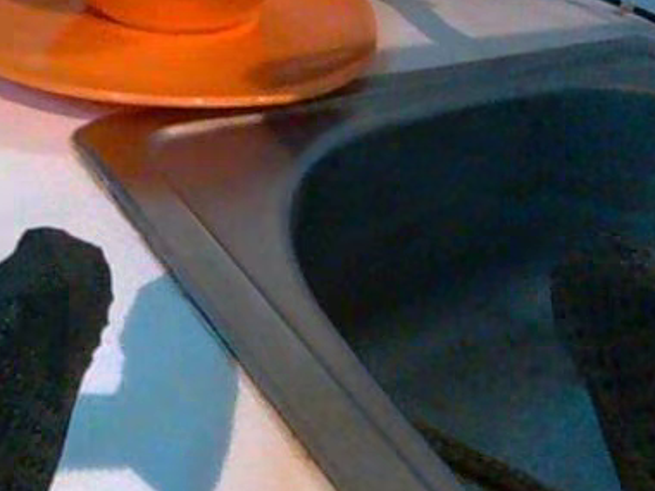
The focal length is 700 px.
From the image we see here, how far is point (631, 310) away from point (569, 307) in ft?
0.043

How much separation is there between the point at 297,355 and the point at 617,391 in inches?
4.49

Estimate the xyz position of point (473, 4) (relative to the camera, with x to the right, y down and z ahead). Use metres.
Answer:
(0.103, -0.171, 0.486)

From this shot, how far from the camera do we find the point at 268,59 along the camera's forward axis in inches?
12.85

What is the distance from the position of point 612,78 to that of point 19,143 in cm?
33.7

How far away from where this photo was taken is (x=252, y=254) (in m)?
0.226

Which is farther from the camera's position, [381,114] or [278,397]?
[381,114]

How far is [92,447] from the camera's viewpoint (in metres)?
0.161

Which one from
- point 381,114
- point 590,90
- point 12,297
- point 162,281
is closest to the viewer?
point 12,297

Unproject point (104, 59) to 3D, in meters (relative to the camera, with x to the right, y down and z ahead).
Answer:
(-0.100, -0.083, 0.300)

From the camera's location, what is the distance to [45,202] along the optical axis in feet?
0.747

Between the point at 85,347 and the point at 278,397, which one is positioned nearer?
the point at 85,347

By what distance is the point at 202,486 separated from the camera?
0.158m

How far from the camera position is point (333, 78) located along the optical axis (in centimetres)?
30.0

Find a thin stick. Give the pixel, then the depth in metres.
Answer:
(514,490), 0.376 metres

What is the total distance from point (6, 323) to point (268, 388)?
11.8 centimetres

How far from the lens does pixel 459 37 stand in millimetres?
429

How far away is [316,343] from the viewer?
7.81 inches
